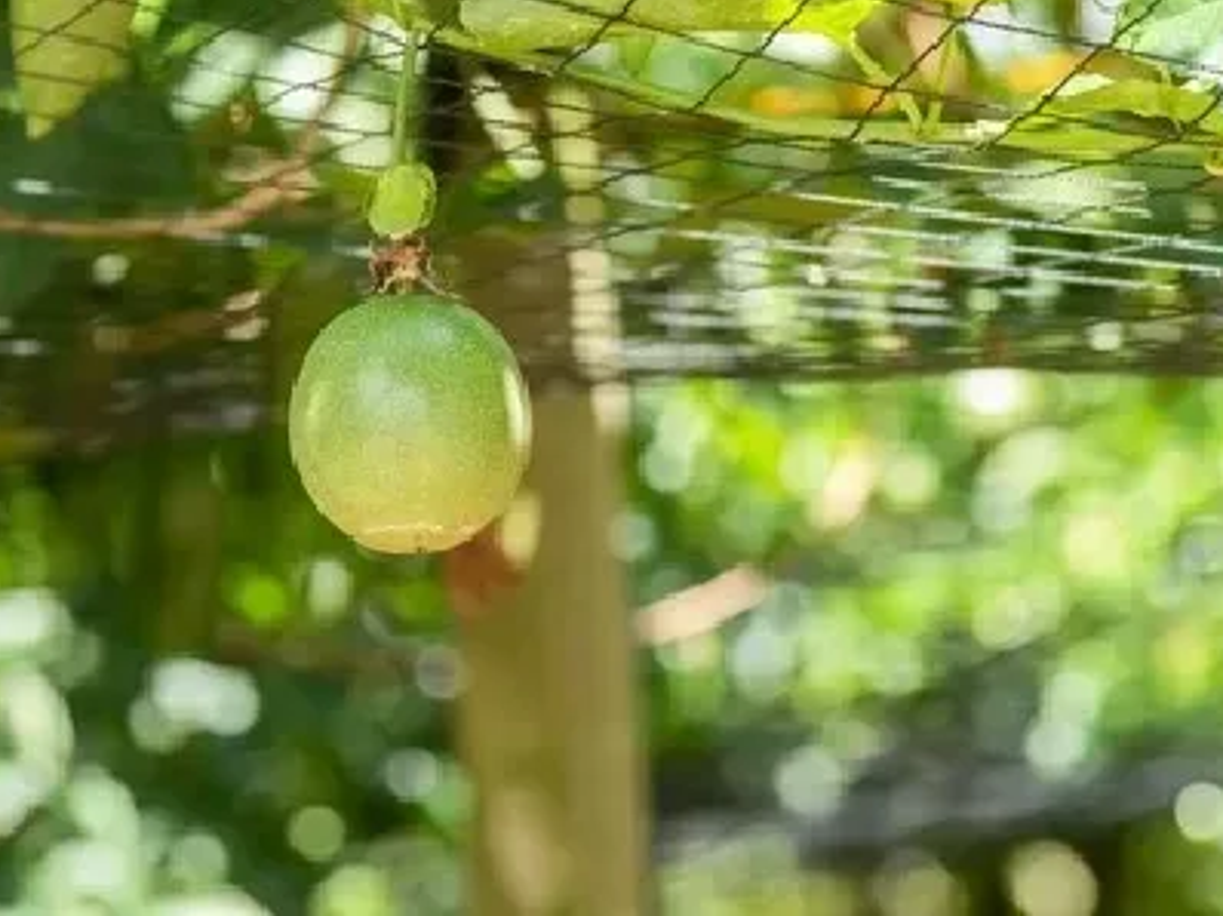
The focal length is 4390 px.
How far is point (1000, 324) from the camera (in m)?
1.37
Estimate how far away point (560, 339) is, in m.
1.45
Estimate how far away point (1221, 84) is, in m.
1.06
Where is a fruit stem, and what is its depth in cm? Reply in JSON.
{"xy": [404, 102], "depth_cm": 103.6}
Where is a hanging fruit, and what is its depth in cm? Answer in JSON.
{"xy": [407, 391], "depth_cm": 104.4}
